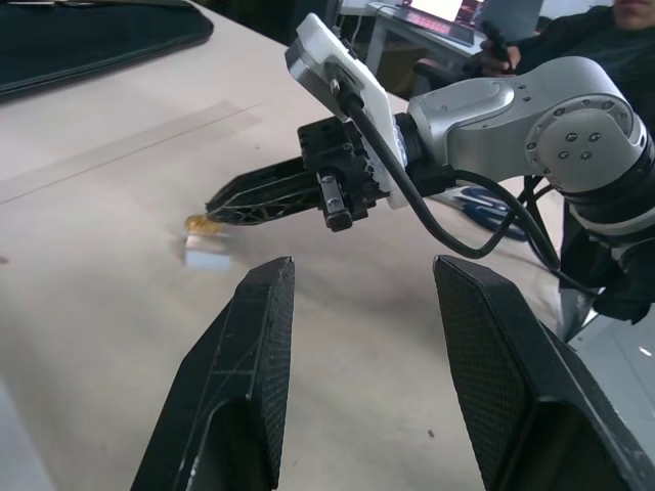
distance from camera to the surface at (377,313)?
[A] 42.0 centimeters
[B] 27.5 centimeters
[B]
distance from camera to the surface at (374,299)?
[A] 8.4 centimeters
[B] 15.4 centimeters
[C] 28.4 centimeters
[C]
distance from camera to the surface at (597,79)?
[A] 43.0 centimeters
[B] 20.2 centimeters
[B]
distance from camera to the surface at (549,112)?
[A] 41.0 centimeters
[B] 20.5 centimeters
[B]
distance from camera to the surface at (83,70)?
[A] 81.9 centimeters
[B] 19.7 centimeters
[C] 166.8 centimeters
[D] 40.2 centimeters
[D]
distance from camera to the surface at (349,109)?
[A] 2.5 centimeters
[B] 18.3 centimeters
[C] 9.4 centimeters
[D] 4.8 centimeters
[B]
